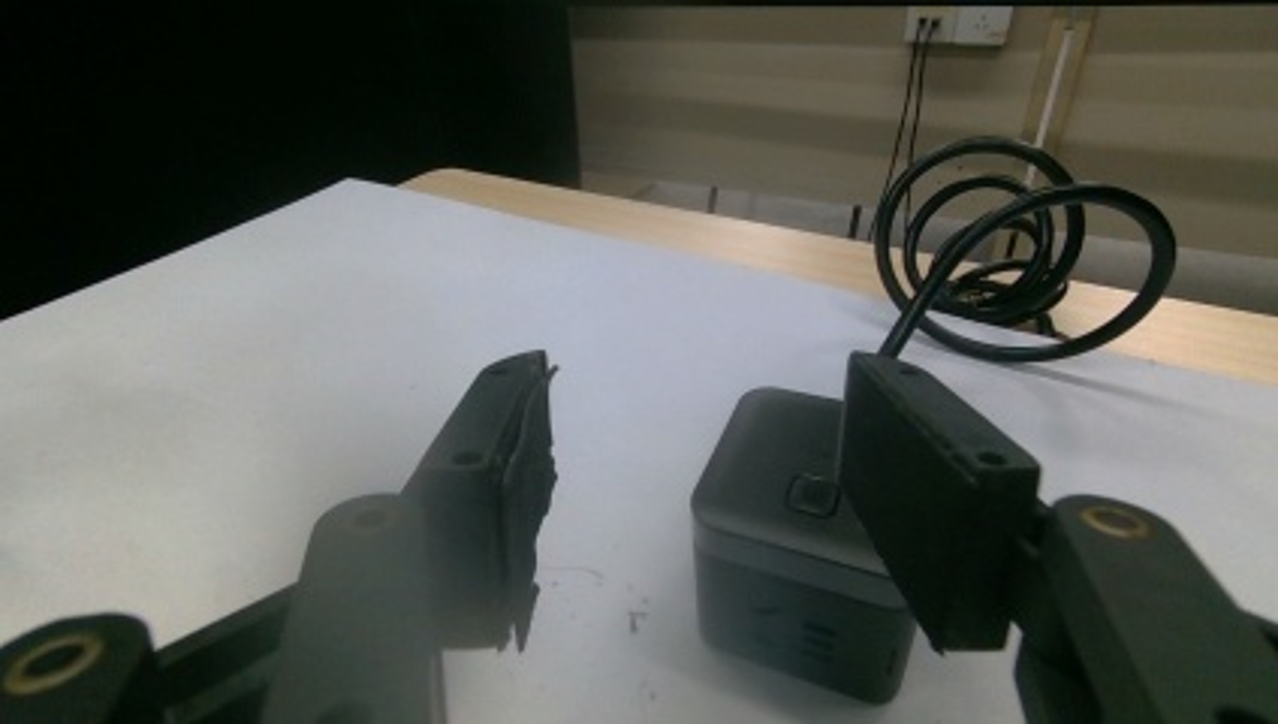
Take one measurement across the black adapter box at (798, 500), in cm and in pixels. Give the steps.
Physical size ~ 8.1 cm
Endpoints: (792, 394), (810, 680)
Size in pixels = sqrt((810 - 792)**2 + (680 - 394)**2) = 287 px
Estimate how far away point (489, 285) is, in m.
0.402
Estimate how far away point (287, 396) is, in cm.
32.4
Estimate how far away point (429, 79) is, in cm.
102.3
